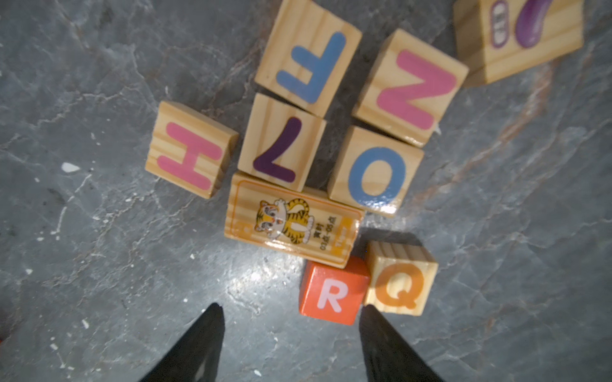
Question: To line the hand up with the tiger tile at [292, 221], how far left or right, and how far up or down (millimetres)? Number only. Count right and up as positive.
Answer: -2, 33

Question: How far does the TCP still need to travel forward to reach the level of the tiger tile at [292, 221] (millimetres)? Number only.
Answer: 18

